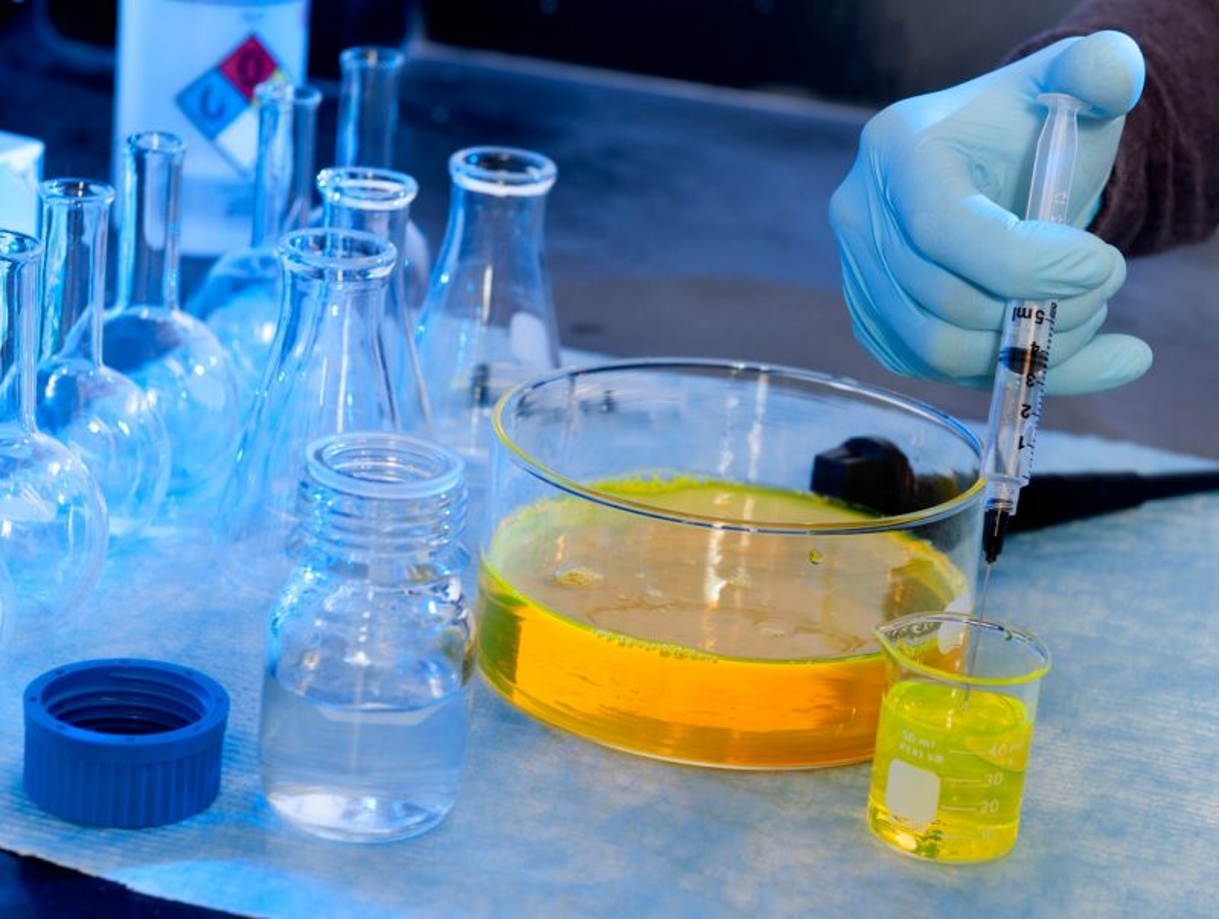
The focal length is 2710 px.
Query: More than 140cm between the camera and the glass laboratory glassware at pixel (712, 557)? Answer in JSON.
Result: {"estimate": false}
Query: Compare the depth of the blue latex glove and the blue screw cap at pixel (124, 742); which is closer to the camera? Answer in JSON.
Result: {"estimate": "blue screw cap"}
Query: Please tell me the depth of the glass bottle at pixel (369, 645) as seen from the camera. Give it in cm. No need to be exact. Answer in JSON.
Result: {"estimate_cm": 70}
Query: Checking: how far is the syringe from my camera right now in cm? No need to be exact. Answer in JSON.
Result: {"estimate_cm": 81}
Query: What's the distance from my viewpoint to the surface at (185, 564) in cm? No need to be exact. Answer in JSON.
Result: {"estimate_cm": 85}
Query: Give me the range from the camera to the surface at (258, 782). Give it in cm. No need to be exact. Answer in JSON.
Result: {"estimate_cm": 72}
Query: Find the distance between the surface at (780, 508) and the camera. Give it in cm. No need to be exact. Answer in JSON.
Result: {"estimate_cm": 87}
